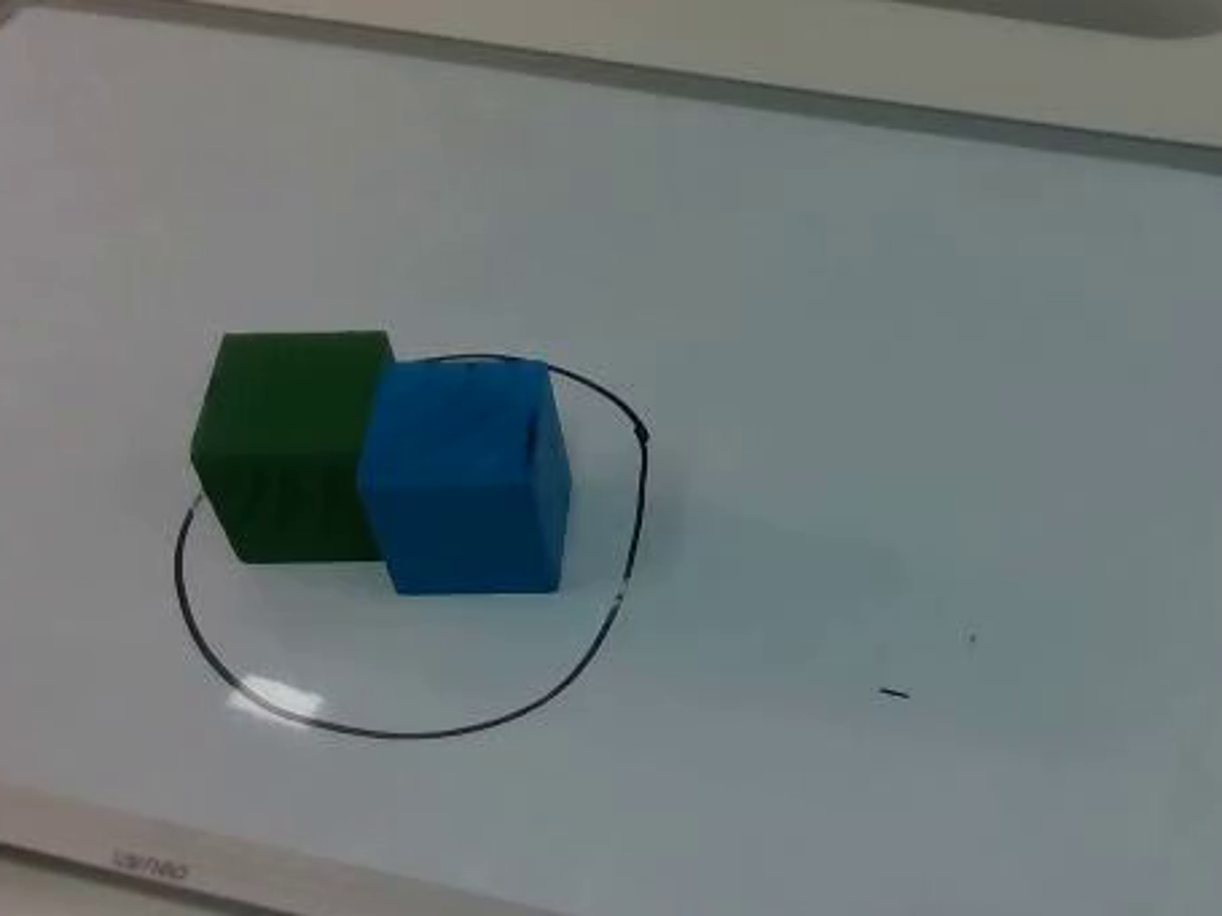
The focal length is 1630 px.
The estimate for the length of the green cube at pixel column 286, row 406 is 66mm.
